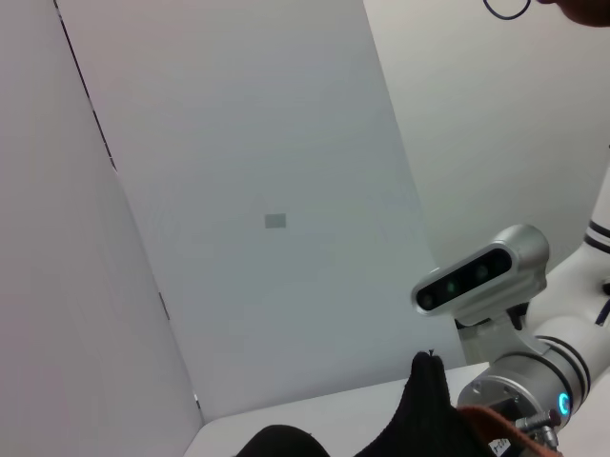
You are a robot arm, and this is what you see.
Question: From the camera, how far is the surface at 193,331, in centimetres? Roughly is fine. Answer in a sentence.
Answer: The distance from the camera to the surface at 193,331 is 89 cm.

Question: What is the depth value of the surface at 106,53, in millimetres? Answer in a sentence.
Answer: Looking through the camera, the surface at 106,53 is about 826 mm away.

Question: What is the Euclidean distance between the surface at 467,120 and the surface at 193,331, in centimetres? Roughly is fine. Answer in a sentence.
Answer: A straight line from the surface at 467,120 to the surface at 193,331 would be 111 cm long.

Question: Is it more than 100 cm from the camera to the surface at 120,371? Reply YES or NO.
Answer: NO

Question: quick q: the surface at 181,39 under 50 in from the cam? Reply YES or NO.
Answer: YES

